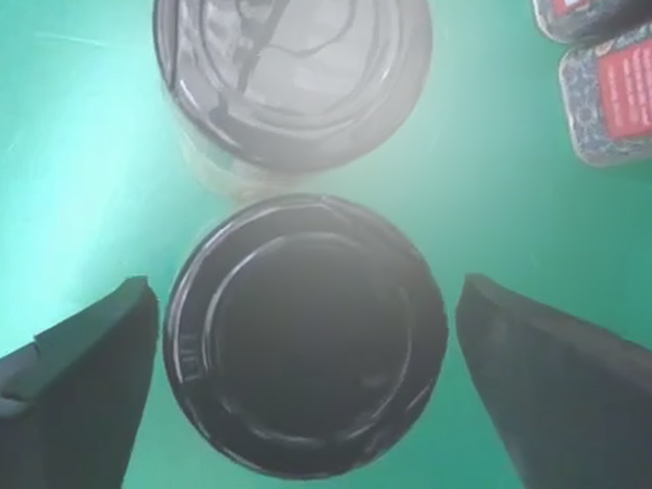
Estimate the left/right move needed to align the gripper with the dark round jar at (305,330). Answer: Left 0.3 cm.
